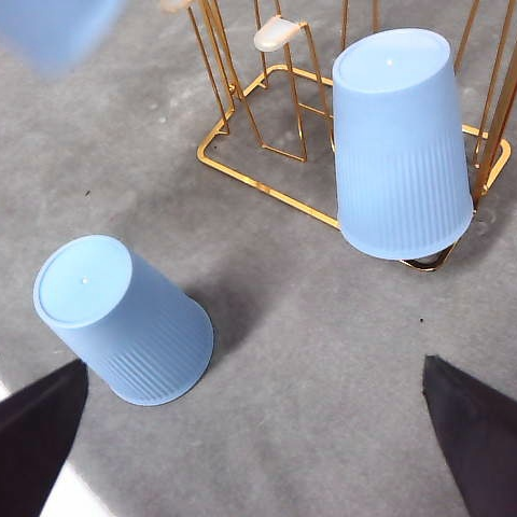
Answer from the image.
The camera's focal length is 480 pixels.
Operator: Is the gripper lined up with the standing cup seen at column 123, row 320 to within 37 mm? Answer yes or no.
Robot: no
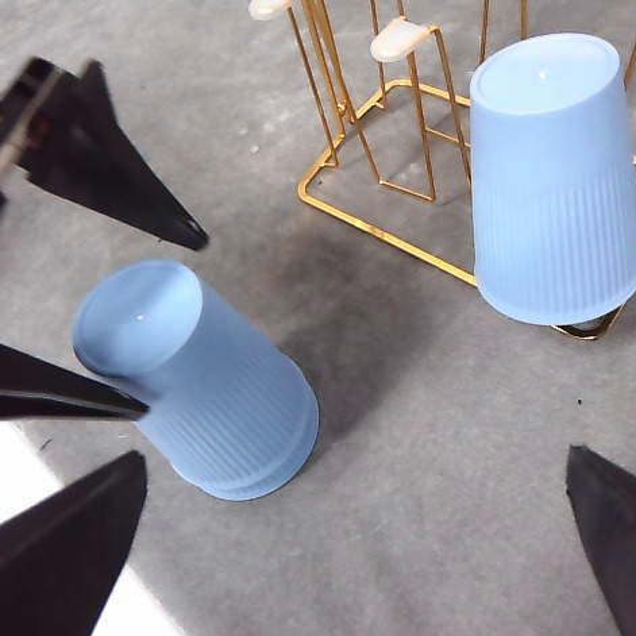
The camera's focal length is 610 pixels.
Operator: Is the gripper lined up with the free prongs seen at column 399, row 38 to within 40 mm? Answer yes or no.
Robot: no
